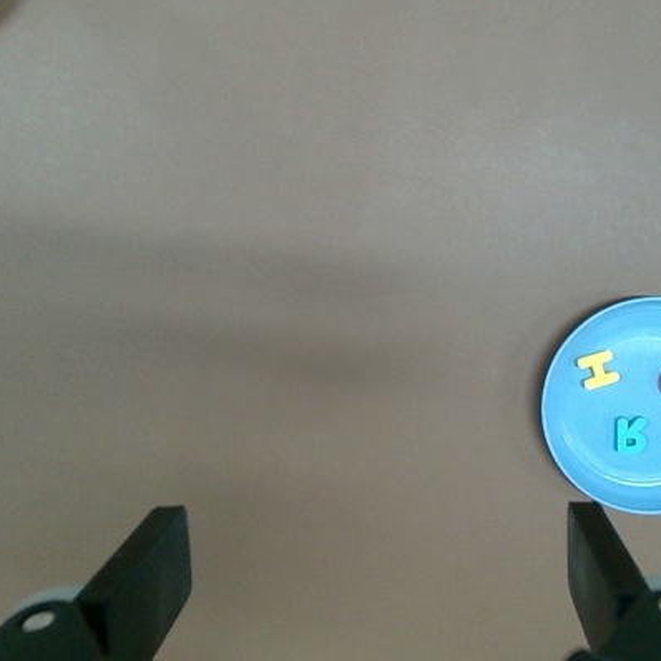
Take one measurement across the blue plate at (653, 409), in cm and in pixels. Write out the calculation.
True size ≈ 19.6 cm
Edge pixels: (654, 298), (654, 512)
Size in pixels = 512 − 298 = 214 px
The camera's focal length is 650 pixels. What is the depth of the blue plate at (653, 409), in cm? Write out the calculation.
Distance from the camera = focal length × true size / size in pixels = 650 × 19.6 / 214 = 59.5 cm
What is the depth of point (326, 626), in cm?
62.4
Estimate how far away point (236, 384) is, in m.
0.603
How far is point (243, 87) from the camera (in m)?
0.575
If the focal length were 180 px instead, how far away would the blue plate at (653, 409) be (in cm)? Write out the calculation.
Distance from the camera = focal length × true size / size in pixels = 180 × 19.6 / 214 = 16.5 cm
